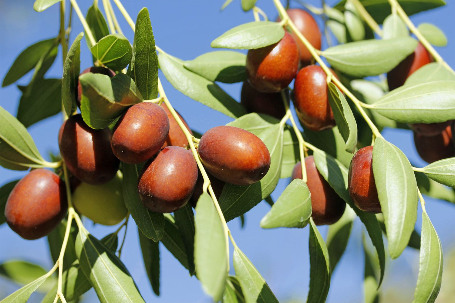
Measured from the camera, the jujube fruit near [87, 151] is 251 mm away.
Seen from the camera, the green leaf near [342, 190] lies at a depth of 257 mm.
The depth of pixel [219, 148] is 232 mm.
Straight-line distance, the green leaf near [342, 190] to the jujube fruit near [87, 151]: 94 mm.
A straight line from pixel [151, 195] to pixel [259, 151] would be 39 mm long.
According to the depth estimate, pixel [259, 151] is 234 mm from the camera.
